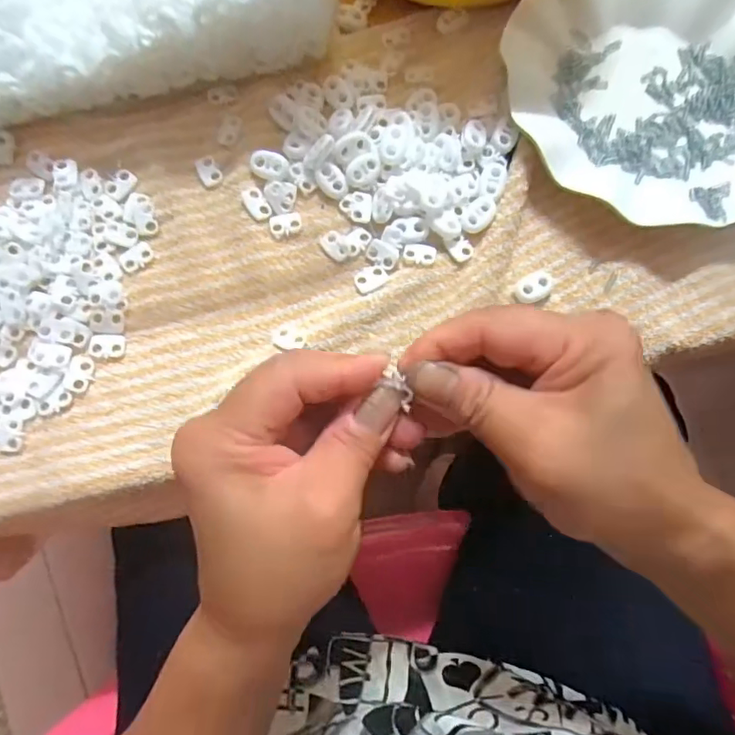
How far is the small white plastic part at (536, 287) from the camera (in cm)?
30.4
